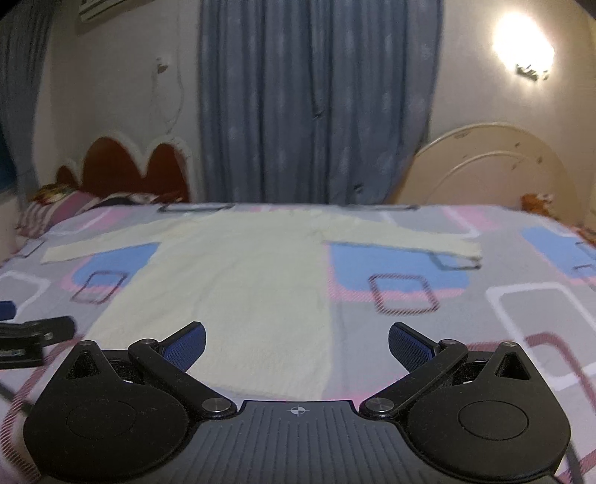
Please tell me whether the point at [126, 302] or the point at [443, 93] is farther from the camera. point at [443, 93]
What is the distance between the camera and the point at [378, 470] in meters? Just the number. 0.037
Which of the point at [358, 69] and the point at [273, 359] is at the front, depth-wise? point at [273, 359]
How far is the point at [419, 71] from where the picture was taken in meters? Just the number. 1.137
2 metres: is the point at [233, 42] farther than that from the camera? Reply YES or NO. NO.
